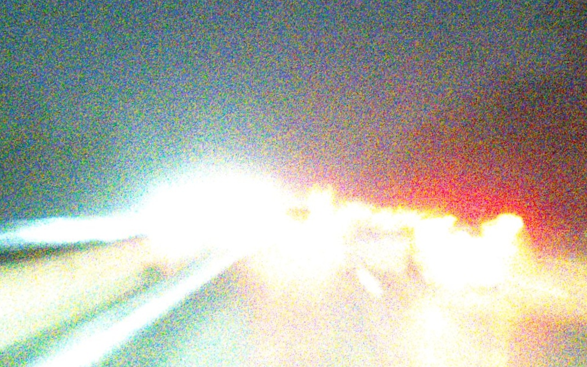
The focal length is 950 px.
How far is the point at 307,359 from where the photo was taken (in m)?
9.80

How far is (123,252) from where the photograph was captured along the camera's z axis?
19.0 metres

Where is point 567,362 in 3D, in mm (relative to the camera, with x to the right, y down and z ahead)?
(2873, 1785, 9843)

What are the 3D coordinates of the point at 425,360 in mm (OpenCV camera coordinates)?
(1376, 1760, 9822)

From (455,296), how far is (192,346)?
26.8ft

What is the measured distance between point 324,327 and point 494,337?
2387 millimetres

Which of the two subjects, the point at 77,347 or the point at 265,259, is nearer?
the point at 77,347

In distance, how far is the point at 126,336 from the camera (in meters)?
11.7

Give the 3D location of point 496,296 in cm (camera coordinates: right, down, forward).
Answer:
(380, 202, 1762)

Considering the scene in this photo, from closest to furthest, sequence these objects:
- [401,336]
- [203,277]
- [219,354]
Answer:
[219,354]
[401,336]
[203,277]

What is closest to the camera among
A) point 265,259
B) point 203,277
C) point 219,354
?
point 219,354

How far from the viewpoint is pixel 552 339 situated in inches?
468

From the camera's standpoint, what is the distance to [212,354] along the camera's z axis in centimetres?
1003

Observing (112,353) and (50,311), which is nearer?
(112,353)

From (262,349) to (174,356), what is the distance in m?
1.15

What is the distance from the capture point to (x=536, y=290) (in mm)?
17948

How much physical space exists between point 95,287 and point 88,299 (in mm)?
653

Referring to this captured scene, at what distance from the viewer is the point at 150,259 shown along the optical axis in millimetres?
21974

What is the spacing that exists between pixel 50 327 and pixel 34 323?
44 cm

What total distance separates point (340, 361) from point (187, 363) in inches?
60.9

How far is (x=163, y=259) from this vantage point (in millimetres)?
23560

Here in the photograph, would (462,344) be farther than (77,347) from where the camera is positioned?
Yes

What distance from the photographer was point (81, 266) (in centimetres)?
1525
